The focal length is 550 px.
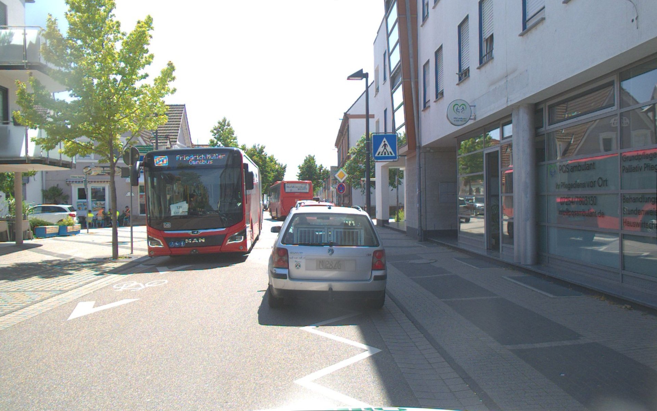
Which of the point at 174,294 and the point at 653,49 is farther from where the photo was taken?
the point at 174,294

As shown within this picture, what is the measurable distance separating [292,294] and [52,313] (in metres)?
3.73

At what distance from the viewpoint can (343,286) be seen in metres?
7.23

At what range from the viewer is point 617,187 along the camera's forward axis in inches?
322

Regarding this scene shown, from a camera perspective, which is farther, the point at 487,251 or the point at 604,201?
the point at 487,251

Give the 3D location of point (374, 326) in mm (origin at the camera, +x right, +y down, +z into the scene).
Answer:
(507, 1492, 6969)

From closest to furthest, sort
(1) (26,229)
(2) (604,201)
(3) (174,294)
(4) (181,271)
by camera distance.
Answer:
1. (2) (604,201)
2. (3) (174,294)
3. (4) (181,271)
4. (1) (26,229)

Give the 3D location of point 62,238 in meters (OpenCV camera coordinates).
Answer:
(-12.01, 1.52, 24.46)

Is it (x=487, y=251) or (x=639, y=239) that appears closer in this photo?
(x=639, y=239)

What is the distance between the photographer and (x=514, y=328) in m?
6.57

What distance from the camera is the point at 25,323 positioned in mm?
7585

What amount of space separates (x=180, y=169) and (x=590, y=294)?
33.2ft

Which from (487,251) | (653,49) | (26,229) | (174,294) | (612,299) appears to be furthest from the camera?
(26,229)

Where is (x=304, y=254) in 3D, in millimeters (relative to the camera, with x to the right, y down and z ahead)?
(-384, 663, 7298)

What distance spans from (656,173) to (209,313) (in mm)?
6349

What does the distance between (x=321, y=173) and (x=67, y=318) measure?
4723 cm

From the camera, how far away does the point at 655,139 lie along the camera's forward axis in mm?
7997

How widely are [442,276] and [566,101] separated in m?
3.89

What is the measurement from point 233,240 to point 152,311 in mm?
6458

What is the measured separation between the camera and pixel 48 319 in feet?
24.8

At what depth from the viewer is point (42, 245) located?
20306 mm

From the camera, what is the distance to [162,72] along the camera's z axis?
15853 millimetres

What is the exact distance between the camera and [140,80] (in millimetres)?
15804
